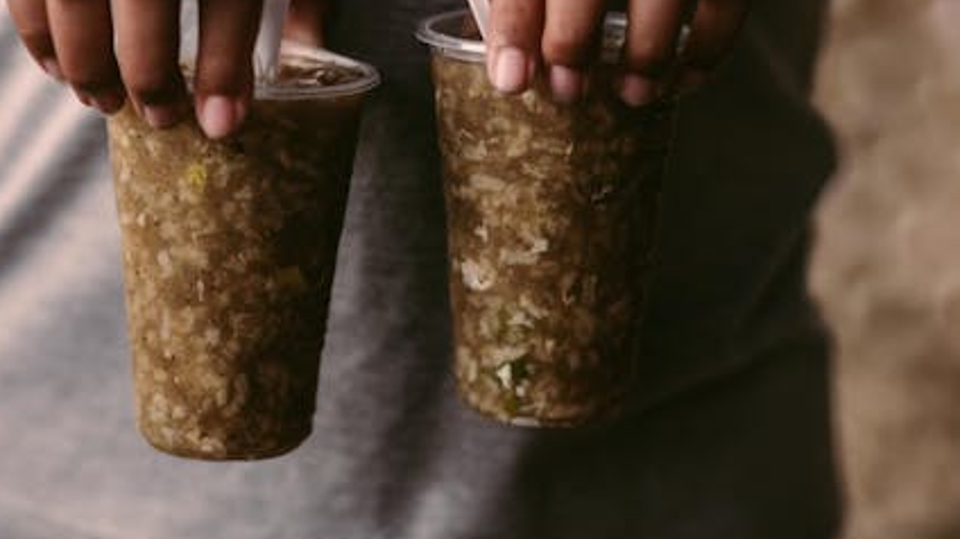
Q: Which one is more distant from the lens: the drink cup near [236, 259] or pixel [800, 388]? Use a full sentence.
A: Of the drink cup near [236, 259] and pixel [800, 388], the camera is farther from pixel [800, 388].
Q: Which one is more distant from the lens: pixel [48, 164] or pixel [657, 21]? Use a full sentence.
A: Of pixel [48, 164] and pixel [657, 21], the camera is farther from pixel [48, 164].
Q: is the camera less than 50 cm away from pixel [644, 30]
A: No.
Q: In this picture, how far from the camera is the plastic cup near [544, 238]? A rough figure will do. Use a full sentence.
A: From the viewpoint of this photo, the plastic cup near [544, 238] is 71 cm away.
Q: Give me the direct distance from the drink cup near [236, 259] to the plastic cup near [544, 238]. A rough figure will do. Use a full sentence.
A: The actual distance between the drink cup near [236, 259] and the plastic cup near [544, 238] is close to 10 cm.
